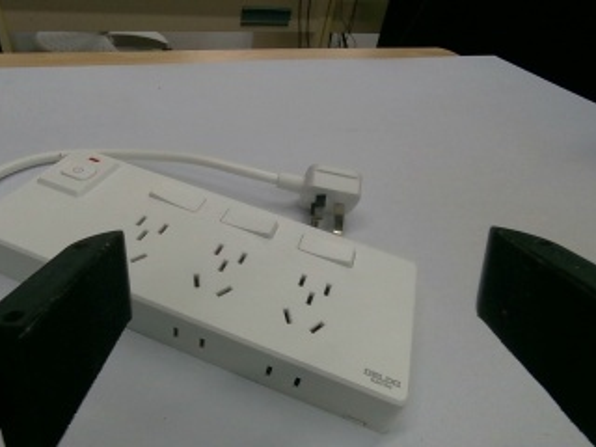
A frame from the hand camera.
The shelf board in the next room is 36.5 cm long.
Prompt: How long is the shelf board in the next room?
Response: 36.5 cm long

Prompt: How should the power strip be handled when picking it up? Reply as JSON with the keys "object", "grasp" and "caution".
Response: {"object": "power strip", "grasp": "grip across its narrower width, on the long sides", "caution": "avoid pressing the switches or pulling on the cord"}

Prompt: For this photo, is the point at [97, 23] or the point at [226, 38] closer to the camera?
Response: point at [97, 23]

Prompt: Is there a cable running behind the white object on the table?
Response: Yes, a white cable runs behind it.

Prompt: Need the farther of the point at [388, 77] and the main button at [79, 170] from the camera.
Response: point at [388, 77]

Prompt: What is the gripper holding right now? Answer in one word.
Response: Nothing

